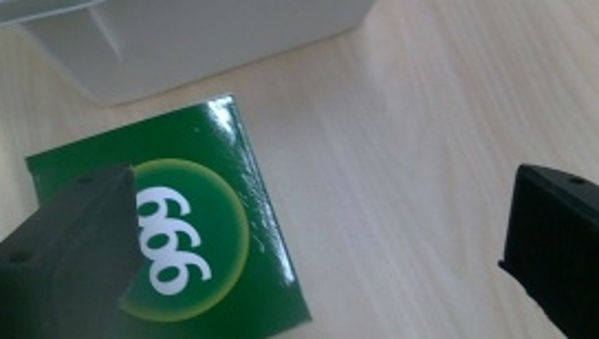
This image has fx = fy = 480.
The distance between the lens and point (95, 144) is 0.166 m.
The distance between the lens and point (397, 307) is 0.251 m.
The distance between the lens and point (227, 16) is 0.189 m.
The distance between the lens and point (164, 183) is 0.166 m.
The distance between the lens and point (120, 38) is 0.171 m.
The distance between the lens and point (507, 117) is 0.277 m.
